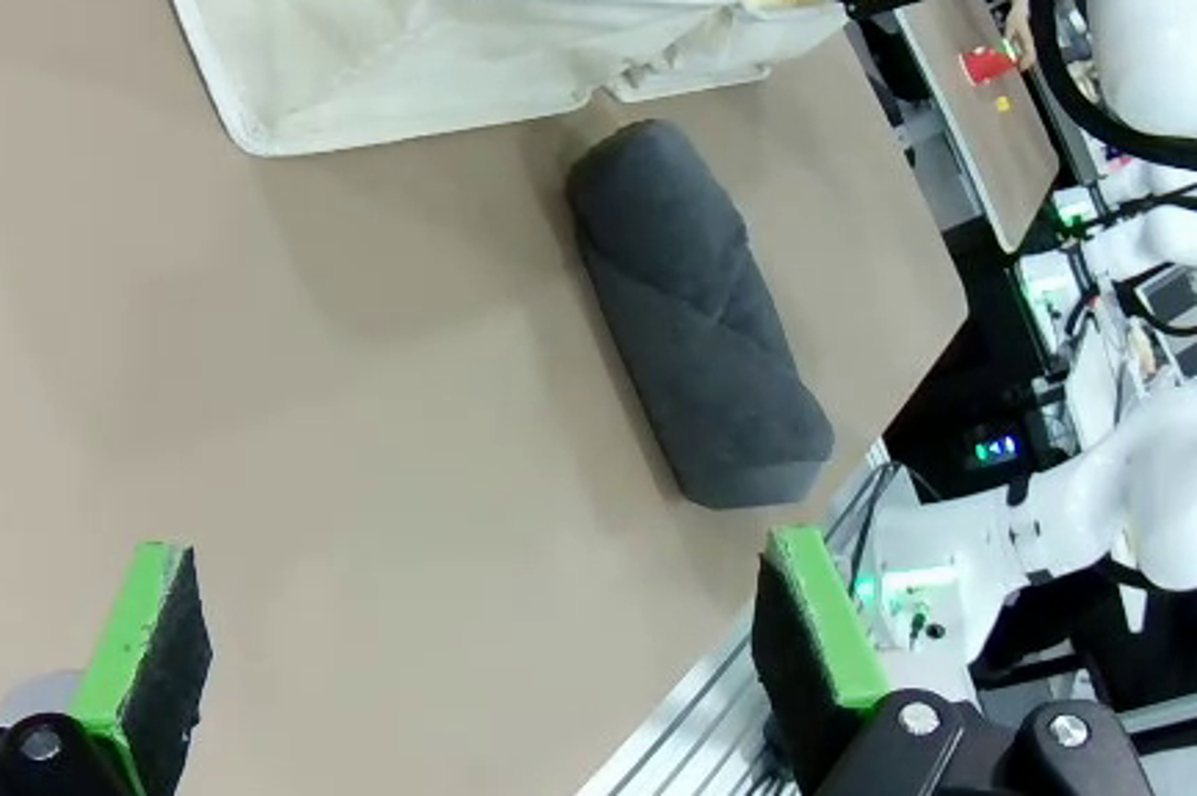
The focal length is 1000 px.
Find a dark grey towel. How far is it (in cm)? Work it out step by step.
Location: (747, 440)
Endpoints: (616, 135), (773, 501)
Span in the image = √((773 − 616)² + (501 − 135)²) = 398 px
Physical span ≈ 21.1 cm
Distance from the camera = focal length × physical span ÷ span in the image = 1000 × 21.1 ÷ 398 = 53.0 cm
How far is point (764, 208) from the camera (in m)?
0.766
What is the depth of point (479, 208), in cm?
52.4
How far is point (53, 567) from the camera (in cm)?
30.6
